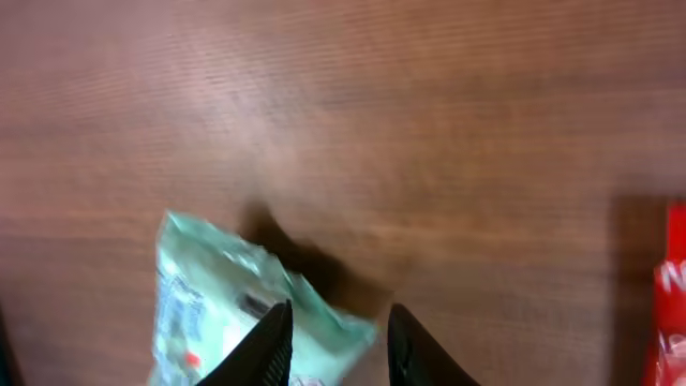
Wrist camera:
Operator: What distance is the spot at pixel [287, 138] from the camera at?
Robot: 12.9 cm
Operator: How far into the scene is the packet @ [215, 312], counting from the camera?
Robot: 11.2 cm
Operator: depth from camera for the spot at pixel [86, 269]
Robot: 17.9 cm
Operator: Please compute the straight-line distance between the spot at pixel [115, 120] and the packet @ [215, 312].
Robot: 10.4 cm
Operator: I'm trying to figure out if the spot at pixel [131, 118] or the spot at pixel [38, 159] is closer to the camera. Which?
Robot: The spot at pixel [131, 118]
